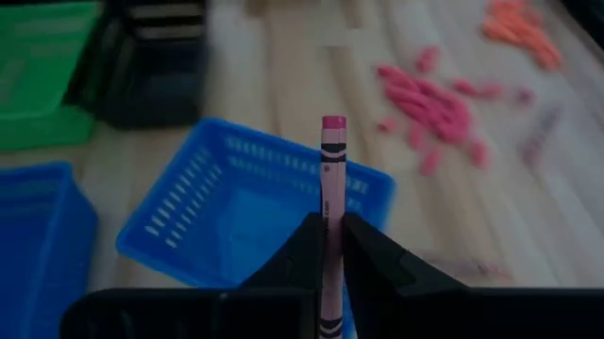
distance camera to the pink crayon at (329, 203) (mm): 104
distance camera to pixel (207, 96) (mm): 323
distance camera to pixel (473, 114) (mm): 312
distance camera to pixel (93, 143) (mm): 294
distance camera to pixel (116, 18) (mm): 324
